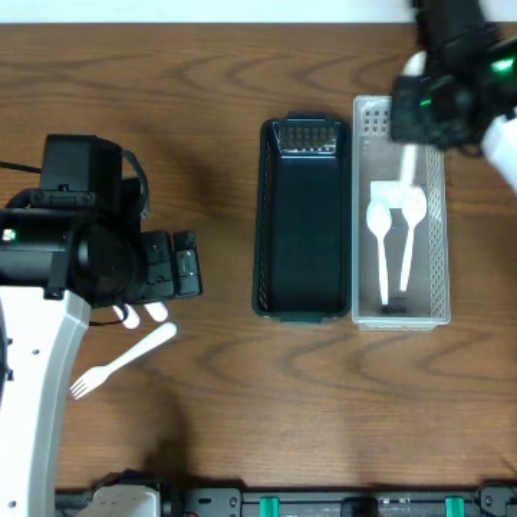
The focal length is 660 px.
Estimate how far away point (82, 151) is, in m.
0.51
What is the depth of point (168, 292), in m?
0.62
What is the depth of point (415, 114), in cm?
67.7
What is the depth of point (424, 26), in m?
0.58
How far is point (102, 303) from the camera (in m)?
0.62
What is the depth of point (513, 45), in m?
0.52
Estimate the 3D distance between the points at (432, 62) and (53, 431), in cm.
42.9
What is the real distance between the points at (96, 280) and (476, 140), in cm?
31.8
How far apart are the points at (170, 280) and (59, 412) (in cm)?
19.6
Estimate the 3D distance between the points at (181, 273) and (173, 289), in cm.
2.6
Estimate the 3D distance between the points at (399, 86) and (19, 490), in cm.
50.0
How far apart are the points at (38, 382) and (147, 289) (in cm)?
20.9
